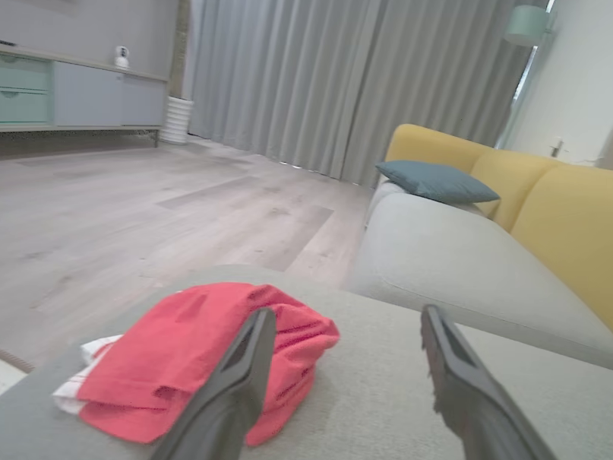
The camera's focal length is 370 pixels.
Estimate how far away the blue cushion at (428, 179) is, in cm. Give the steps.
Actual size: about 64.5 cm
Endpoints: (376, 165), (499, 199)
Size in the image = sqrt((499 - 376)^2 + (199 - 165)^2) = 128 px
Distance from the camera = focal length * actual size / size in the image = 370 * 64.5 / 128 = 186.4 cm
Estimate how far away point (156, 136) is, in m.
2.856
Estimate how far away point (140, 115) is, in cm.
250.8
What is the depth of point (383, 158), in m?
3.648
